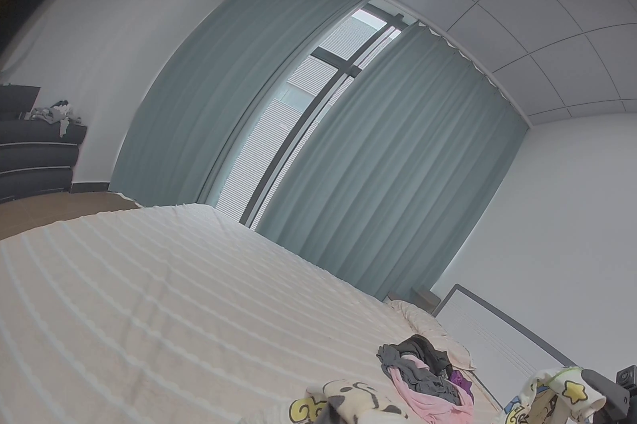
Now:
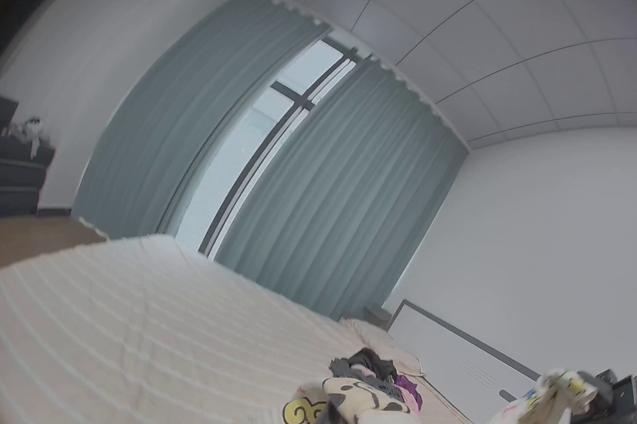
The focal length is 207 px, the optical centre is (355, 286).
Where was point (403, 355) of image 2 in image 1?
[454, 345]
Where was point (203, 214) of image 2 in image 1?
[244, 186]
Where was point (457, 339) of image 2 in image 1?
[514, 333]
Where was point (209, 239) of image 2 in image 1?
[250, 210]
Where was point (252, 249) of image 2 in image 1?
[295, 222]
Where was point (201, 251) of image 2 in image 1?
[242, 222]
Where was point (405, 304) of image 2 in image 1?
[457, 288]
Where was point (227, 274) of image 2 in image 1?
[268, 245]
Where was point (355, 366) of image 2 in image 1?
[406, 355]
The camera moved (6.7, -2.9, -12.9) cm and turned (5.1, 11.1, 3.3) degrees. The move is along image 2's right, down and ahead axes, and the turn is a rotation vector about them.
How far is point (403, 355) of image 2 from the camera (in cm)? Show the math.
In image 1: (454, 345)
Lens distortion: too large to triangulate
Depth by eye ≈ 138.8 cm
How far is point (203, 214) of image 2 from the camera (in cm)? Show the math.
In image 1: (244, 186)
Lens distortion: too large to triangulate
Depth by eye ≈ 147.0 cm
